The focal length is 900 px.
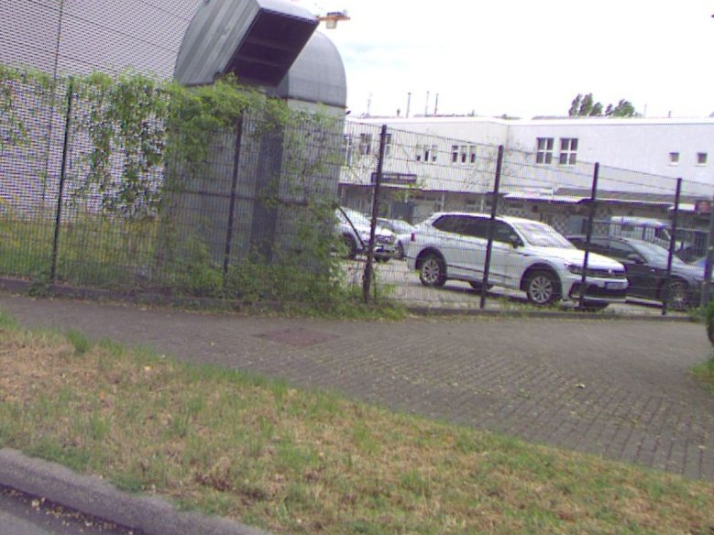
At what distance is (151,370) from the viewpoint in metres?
7.05

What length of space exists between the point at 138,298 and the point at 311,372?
11.6 ft

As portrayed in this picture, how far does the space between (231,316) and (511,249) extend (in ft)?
28.5

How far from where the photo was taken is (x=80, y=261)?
12839mm

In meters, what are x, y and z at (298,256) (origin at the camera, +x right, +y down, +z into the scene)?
(-0.84, -0.15, 12.70)

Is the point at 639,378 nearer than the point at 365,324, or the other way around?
the point at 639,378

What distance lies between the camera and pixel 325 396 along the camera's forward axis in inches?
291

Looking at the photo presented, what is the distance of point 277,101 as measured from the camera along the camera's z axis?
1196 cm

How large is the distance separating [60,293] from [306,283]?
361cm

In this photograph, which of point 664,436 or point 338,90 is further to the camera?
point 338,90

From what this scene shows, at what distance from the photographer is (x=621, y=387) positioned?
10372mm

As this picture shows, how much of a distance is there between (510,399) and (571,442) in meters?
1.37

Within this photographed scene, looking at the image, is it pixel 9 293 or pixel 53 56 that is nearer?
pixel 9 293

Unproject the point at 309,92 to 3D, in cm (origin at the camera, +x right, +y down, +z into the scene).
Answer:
(-75, -257, 1387)

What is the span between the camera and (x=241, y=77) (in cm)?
1279

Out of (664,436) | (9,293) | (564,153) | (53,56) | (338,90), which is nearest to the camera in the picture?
(664,436)

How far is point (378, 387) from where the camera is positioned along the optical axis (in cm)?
844

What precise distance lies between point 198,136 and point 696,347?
833 cm

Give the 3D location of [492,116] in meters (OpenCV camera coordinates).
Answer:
(11.15, -12.42, 80.22)

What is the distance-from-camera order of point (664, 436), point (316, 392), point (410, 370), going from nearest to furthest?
point (316, 392), point (664, 436), point (410, 370)

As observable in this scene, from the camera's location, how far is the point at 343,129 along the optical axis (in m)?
12.8

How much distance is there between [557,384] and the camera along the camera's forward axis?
396 inches

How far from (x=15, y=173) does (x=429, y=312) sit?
40.3 feet
